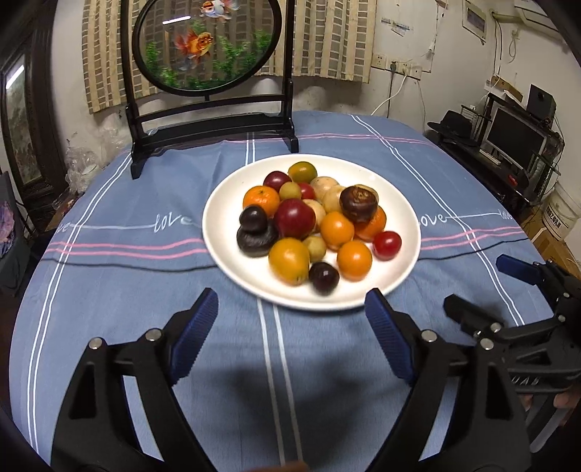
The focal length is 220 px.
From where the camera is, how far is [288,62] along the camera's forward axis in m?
0.364

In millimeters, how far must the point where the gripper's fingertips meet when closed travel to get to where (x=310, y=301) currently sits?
64

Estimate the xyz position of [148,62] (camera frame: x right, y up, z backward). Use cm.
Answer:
(-28.2, 33.2, -27.9)

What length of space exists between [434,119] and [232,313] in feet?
5.062

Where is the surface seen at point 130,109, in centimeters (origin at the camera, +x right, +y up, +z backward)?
(-33.2, 25.1, -32.5)

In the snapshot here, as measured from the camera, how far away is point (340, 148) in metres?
0.436

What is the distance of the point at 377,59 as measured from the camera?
2.784 feet

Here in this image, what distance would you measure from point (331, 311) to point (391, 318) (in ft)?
0.377

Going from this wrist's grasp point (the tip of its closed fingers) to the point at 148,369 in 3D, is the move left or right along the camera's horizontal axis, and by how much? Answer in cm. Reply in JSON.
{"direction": "left", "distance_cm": 4.7}

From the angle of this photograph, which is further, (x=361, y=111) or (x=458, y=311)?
(x=361, y=111)

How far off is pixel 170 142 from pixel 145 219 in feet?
0.761

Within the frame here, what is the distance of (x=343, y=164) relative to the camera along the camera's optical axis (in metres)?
0.332

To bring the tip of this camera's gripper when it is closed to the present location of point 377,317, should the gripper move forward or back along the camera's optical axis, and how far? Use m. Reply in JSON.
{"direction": "back", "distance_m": 0.033}

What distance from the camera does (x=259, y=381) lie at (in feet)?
0.485

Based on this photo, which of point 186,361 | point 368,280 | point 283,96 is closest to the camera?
point 186,361

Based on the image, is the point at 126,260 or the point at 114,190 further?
the point at 114,190

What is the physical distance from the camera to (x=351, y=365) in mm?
159

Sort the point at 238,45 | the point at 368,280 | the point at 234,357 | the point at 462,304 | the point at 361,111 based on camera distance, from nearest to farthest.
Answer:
the point at 462,304 → the point at 234,357 → the point at 368,280 → the point at 238,45 → the point at 361,111

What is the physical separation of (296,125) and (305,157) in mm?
239

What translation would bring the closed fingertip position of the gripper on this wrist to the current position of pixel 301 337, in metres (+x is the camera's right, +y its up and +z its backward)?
(0.010, -0.059, -0.048)

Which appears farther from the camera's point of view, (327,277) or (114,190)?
(114,190)

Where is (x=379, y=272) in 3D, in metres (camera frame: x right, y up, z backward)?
(0.093, -0.044, -0.218)

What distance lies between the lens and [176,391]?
13.1cm

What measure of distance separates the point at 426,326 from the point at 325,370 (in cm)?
11.2

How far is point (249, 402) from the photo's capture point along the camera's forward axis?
0.134 m

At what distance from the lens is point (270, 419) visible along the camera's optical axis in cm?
12.5

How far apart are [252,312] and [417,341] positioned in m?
0.152
